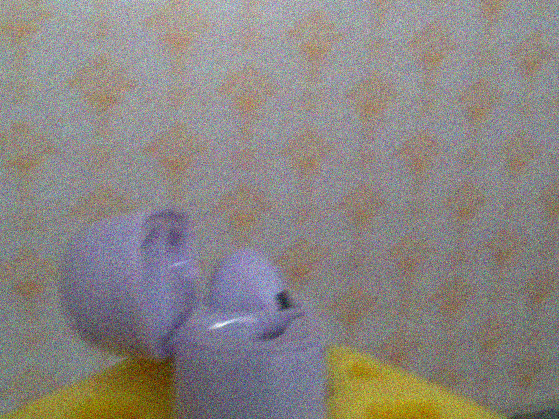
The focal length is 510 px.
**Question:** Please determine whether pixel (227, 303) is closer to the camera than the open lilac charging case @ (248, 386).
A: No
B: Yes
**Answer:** A

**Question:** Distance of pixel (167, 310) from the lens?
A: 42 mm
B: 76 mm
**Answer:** B

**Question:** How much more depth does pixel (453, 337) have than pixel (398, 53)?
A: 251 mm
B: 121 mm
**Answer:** B

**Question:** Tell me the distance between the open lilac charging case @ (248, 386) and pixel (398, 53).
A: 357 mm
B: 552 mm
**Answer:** B

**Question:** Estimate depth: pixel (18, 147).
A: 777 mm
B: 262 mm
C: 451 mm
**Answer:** C

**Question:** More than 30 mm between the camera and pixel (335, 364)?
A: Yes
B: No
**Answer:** A

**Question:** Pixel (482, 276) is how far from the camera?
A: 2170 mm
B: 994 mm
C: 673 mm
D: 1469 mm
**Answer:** C

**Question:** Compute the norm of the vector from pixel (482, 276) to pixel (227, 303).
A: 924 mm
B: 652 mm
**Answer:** B

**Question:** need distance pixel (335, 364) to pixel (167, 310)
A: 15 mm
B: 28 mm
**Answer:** B

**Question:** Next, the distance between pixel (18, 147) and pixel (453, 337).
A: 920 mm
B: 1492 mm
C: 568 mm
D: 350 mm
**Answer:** C

